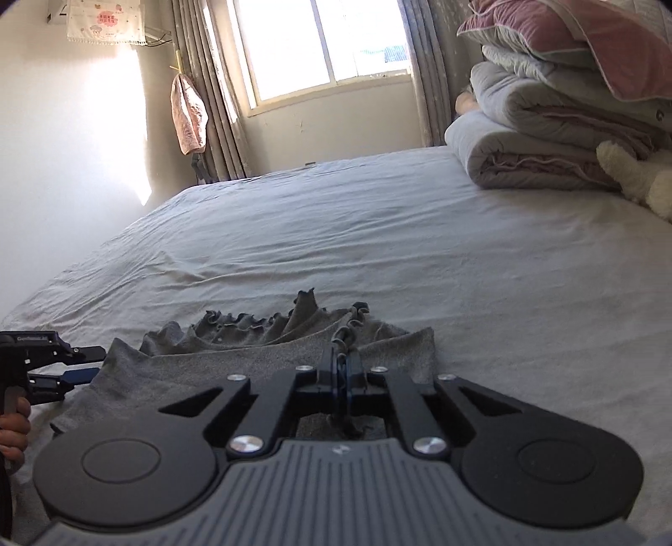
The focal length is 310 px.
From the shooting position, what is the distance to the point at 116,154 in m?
1.658

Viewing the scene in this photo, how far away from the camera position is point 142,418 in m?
0.058

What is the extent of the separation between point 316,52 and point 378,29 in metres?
0.546

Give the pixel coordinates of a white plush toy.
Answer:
(638, 177)

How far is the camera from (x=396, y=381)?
0.300 feet

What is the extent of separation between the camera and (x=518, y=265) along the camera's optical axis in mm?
320

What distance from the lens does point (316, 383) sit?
0.099 meters

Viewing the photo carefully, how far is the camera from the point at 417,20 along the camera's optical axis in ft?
5.270

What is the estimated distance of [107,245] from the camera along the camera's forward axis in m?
0.976

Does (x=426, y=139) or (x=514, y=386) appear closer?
(x=514, y=386)

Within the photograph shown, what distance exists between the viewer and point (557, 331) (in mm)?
220

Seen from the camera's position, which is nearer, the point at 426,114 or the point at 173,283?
the point at 173,283

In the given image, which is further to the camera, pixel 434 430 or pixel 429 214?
pixel 429 214

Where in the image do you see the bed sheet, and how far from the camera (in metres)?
(420, 251), 0.398 metres

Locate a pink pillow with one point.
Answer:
(588, 38)

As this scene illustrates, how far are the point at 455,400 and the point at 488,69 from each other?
1.071 metres

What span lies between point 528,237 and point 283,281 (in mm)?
340

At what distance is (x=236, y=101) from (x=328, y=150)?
0.921 meters

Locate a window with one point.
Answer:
[318, 45]

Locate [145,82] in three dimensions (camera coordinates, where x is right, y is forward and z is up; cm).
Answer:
(-157.8, 180.6, 160.7)

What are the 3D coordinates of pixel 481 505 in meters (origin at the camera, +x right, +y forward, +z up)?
(0.024, 0.038, -0.038)

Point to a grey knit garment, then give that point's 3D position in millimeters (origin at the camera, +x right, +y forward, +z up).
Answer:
(235, 360), at (-81, 231, -64)
